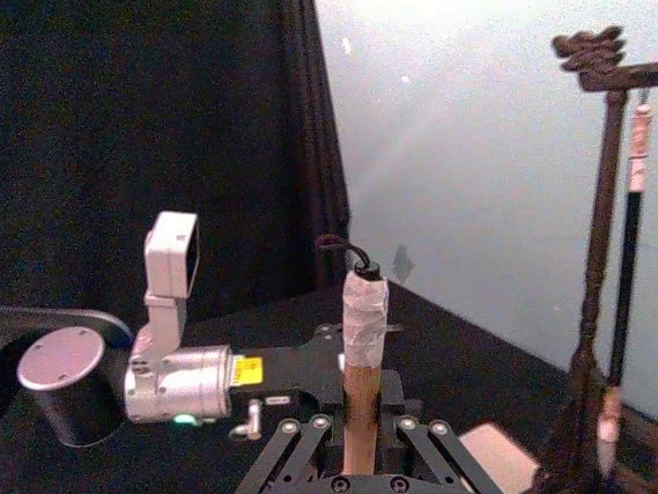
Input: Could you estimate how far pixel (102, 447) is from the camera? Tell me briefly.
Output: I'd estimate 48.9 cm.
Input: Pixel (190, 128) to pixel (390, 484), how far? Tell me briefly.
Output: 85.0 cm
Input: How far back from the lens is pixel (390, 484)? Tell me briefly.
Output: Looks like 9.6 cm.
Input: what is distance of pixel (487, 161) to the camera
Tell me briefly.
Output: That's 59.8 cm.
Input: Figure out whether pixel (556, 194) or pixel (190, 128) is nearer the camera. Tell me briefly.
Output: Pixel (556, 194), by the look of it.
Input: How far from the camera would you say pixel (241, 266) is? Tell me briefly.
Output: 95.4 cm, roughly.
Input: What distance separates pixel (254, 230) from the camera? Tell me briefly.
Output: Looks like 95.5 cm.
